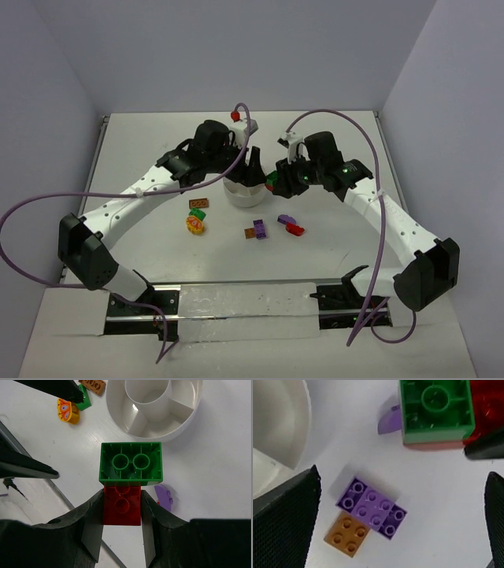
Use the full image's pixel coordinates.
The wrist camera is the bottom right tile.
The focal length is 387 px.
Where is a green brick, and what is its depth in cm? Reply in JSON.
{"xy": [434, 384], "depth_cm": 18.1}
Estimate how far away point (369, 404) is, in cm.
39.0
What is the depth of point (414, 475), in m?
0.404
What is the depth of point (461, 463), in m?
0.428
